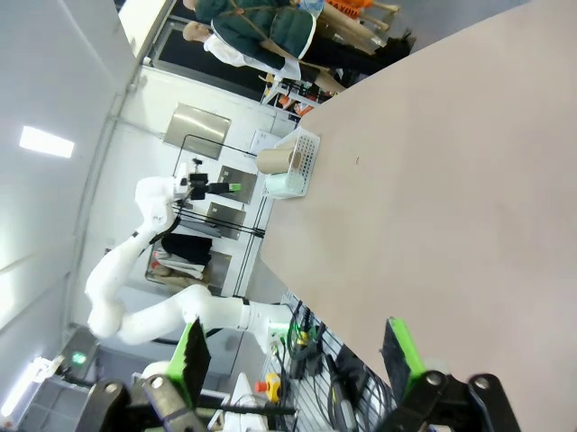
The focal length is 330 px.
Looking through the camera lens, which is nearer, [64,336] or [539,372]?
[539,372]

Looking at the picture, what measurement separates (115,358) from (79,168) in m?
2.60

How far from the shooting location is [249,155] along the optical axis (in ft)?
14.03

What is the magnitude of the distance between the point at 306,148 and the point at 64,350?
14.283 ft

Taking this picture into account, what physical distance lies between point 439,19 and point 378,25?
882 millimetres

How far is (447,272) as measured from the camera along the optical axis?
391mm

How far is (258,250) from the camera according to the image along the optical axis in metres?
4.36

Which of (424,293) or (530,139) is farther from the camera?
(424,293)

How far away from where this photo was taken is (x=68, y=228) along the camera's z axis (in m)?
3.19

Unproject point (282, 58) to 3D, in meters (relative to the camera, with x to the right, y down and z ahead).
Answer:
(-0.051, -1.219, 2.148)

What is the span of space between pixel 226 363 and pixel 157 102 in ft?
11.94

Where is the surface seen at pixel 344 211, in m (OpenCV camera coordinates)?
(0.121, -0.037, 0.713)

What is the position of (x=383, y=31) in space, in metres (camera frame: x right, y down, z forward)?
(0.884, -1.856, 2.613)

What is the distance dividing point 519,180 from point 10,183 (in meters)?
2.81

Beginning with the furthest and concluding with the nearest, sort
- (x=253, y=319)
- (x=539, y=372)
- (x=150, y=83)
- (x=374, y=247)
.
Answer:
(x=150, y=83)
(x=253, y=319)
(x=374, y=247)
(x=539, y=372)

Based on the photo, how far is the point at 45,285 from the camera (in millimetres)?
2776

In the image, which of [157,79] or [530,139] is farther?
[157,79]

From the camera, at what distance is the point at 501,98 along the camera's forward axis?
353mm

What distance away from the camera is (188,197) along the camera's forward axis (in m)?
1.02

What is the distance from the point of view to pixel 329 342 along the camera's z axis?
876mm

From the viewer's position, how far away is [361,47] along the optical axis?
2.31m

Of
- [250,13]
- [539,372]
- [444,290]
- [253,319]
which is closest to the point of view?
[539,372]

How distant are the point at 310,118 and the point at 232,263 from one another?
3.38m
